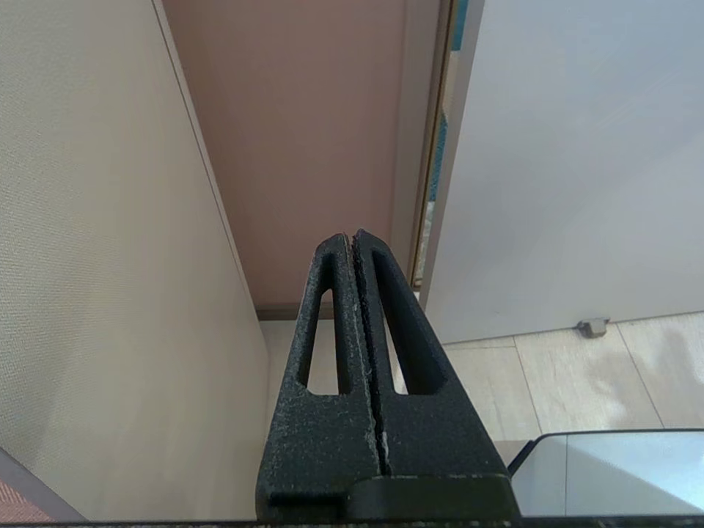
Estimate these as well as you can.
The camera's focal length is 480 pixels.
Along the camera's viewing axis, the surface at (429, 83) is 22.7 inches out.
The distance separating the surface at (525, 173) and the surface at (180, 465) is roughly 20.0 inches.
distance from the surface at (490, 87) to the surface at (75, 489) is roughly 19.9 inches
Looking through the camera, the surface at (180, 465) is about 15.8 inches away.
The z-distance from the camera to the surface at (219, 57) is 21.6 inches.
